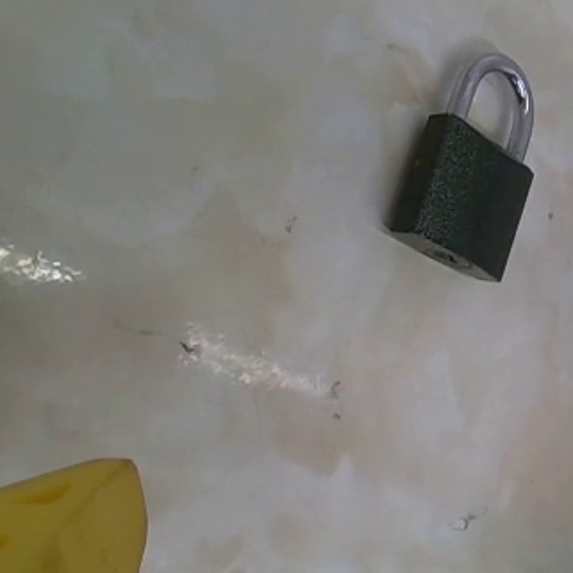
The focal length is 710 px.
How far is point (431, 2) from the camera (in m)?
0.159
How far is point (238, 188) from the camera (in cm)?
13.2
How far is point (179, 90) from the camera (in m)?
0.124
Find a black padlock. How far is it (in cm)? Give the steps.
Pixel: (466, 193)
Edges: (440, 263), (506, 56)
Size in the image = √((506 - 440)² + (263 - 56)²) = 217 px
True size ≈ 5.2 cm
Distance from the camera = focal length · true size / size in the image = 710 · 5.2 / 217 = 17.0 cm
